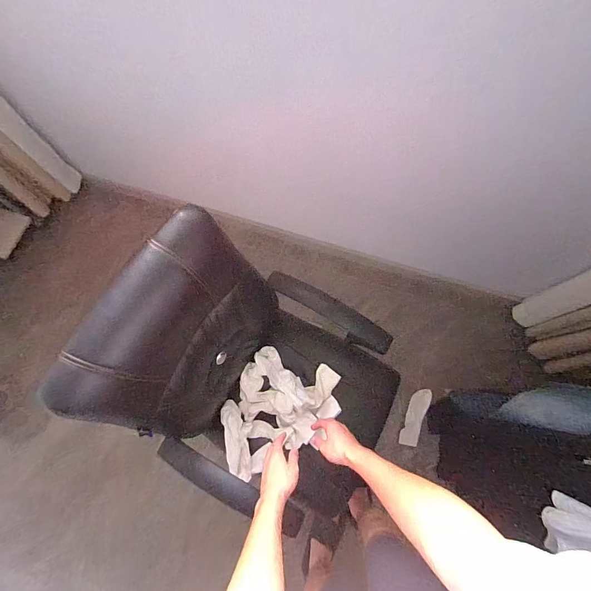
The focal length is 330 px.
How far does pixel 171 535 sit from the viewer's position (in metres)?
1.498

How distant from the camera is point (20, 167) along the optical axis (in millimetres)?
1597

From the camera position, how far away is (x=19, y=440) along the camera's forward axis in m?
1.584

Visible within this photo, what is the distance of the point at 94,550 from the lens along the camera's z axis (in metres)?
1.472

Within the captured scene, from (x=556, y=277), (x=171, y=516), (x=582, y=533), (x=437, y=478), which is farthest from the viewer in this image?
(x=171, y=516)

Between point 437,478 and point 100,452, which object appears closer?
point 437,478

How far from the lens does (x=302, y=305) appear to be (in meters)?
1.093

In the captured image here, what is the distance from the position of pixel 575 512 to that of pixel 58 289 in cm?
248.4

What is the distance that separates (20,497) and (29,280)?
3.617 feet

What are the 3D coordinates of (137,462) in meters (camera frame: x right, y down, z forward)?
(-0.761, 0.801, 1.580)

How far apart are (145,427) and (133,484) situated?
41.58 inches

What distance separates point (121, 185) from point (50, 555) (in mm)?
1887

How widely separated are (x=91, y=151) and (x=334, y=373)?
1.752m

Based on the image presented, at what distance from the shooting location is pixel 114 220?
2.104 metres

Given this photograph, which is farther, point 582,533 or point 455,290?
point 455,290

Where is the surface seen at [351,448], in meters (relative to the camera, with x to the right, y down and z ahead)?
(0.110, 0.300, 0.642)

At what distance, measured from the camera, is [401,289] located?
1.609 meters

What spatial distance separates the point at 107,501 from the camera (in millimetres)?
1535

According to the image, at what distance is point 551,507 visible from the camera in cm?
95.7

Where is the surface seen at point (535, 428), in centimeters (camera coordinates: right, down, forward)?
(75.4, 41.8, 103.5)

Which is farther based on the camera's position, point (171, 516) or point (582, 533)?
point (171, 516)

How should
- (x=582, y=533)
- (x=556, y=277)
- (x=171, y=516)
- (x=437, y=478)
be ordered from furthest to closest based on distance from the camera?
1. (x=171, y=516)
2. (x=437, y=478)
3. (x=556, y=277)
4. (x=582, y=533)

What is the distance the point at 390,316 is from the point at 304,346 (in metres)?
0.724
